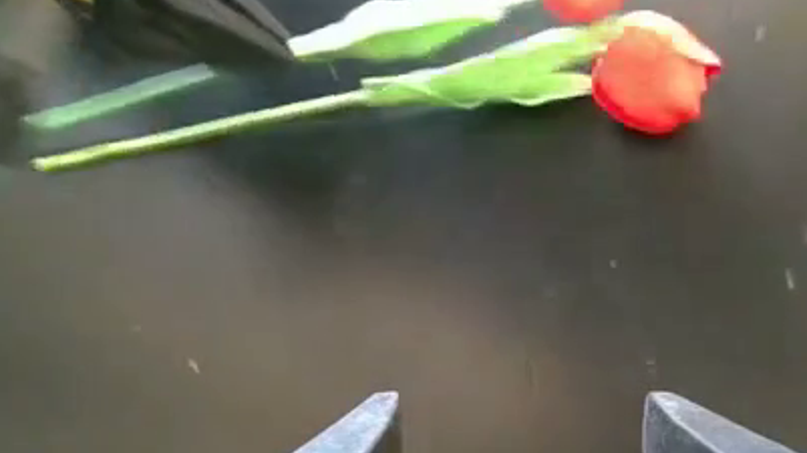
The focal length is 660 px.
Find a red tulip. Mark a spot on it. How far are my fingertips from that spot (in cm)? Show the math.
Where the fingertips would meet: at (539, 420), depth ≈ 10.9 cm
Red tulip: at (657, 67), depth ≈ 27.0 cm
Forward = object depth − fingertip depth = 27.0 − 10.9 = 16.1 cm
Right of the fingertips ≈ 6.4 cm
Down from the fingertips ≈ -11.8 cm
Distance = √(forward² + right² + down²) = √(16.1² + 6.4² + (-11.8)²) = 21.0 cm
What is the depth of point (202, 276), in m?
0.311
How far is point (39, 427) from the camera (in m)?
0.313
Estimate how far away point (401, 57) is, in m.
0.307
